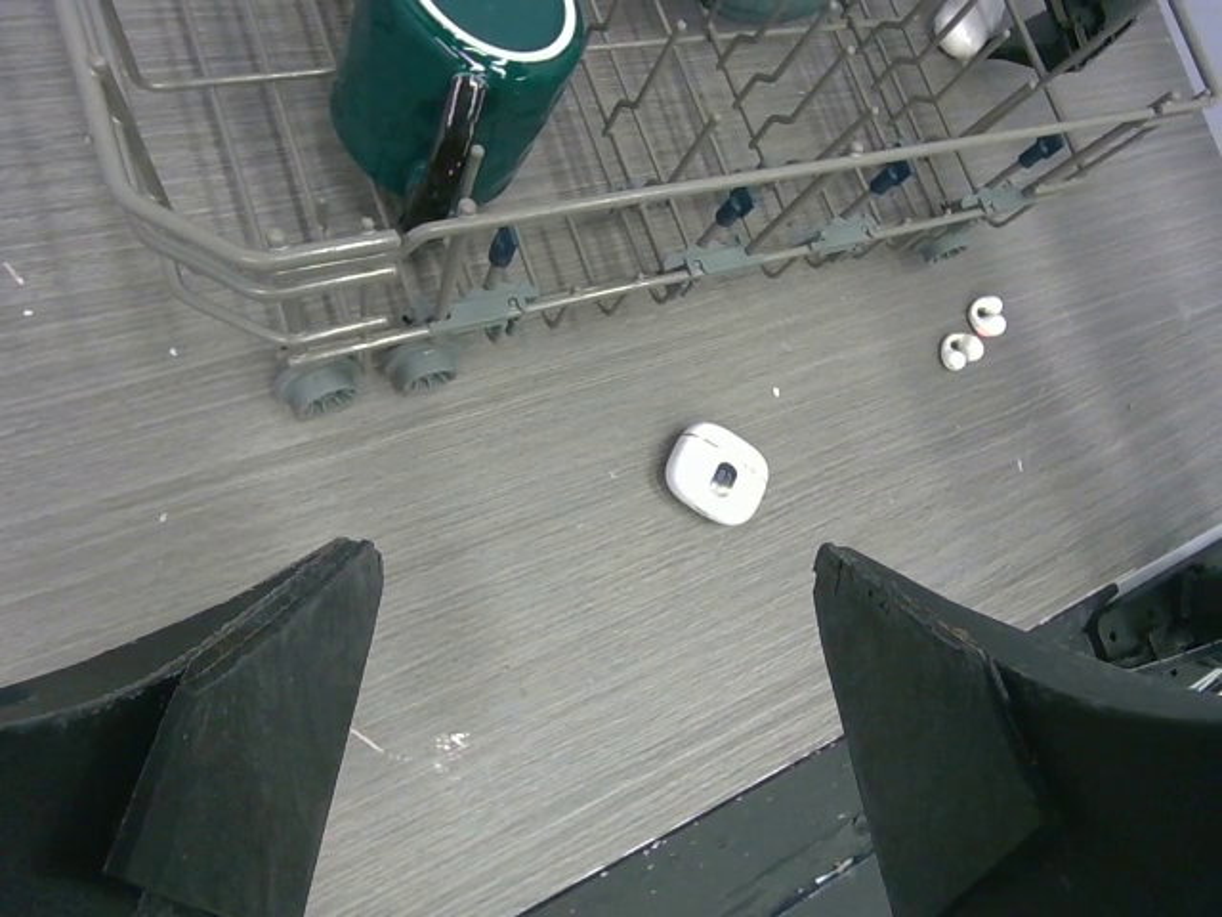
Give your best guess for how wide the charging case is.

Looks like 5.2 centimetres.

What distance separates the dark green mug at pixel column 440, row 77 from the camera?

Its depth is about 26.7 centimetres.

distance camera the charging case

38.0 centimetres.

